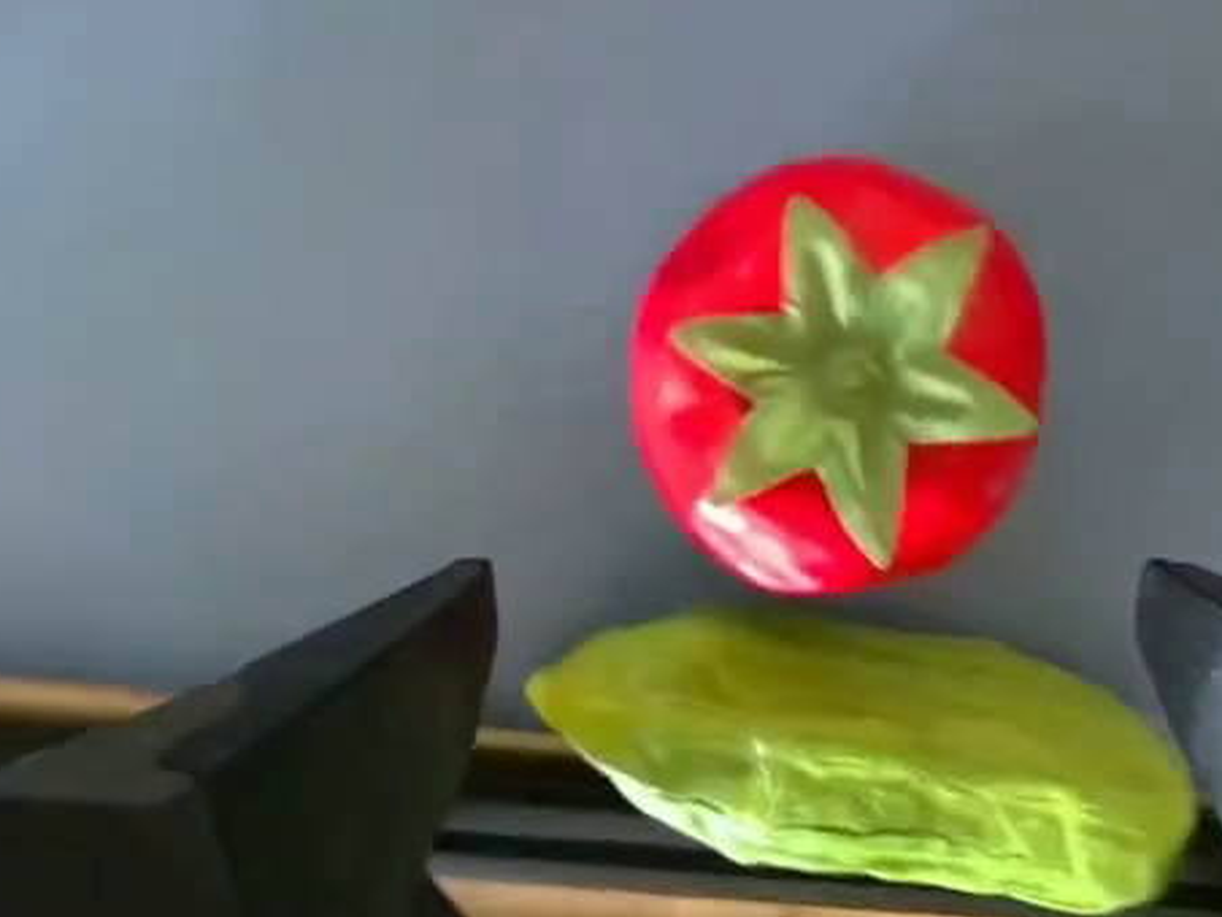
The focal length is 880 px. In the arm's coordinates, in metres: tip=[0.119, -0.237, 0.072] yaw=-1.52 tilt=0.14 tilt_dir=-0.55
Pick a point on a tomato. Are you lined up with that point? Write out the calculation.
Tomato: at (836, 377)
Where the gripper would land: (811, 566)
Error right in the picture ≈ 0.003 m
Error up in the picture ≈ 0.026 m
Picture right, in the arm's axes = (cos(yaw), sin(yaw)) = (cos(-1.52), sin(-1.52)) = (0.051, -0.999)
Picture up, in the arm's axes = (-sin(yaw), cos(yaw)) = (0.999, 0.051)
Move = error right × picture right + error up × picture up = 0.003 × (0.051, -0.999) + 0.026 × (0.999, 0.051) = (0.026, -0.002) m
Target = tip + move = (0.119, -0.237) + (0.026, -0.002) = (0.145, -0.239) m
Length of the move = √(0.026² + (-0.002)²) = 0.026 m
Lined up (within 0.02 m)? 0.026 ≥ 0.02, so no
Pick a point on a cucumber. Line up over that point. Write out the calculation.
Cucumber: at (858, 753)
Where the gripper would land: (811, 566)
Error right in the picture ≈ 0.011 m
Error up in the picture ≈ -0.041 m
Picture right, in the arm's axes = (cos(yaw), sin(yaw)) = (cos(-1.52), sin(-1.52)) = (0.051, -0.999)
Picture up, in the arm's axes = (-sin(yaw), cos(yaw)) = (0.999, 0.051)
Move = error right × picture right + error up × picture up = 0.011 × (0.051, -0.999) + (-0.041) × (0.999, 0.051) = (-0.040, -0.013) m
Target = tip + move = (0.119, -0.237) + (-0.040, -0.013) = (0.079, -0.250) m
Length of the move = √((-0.040)² + (-0.013)²) = 0.042 m
Lined up before moving (within 0.02 m)? 0.042 ≥ 0.02, so no
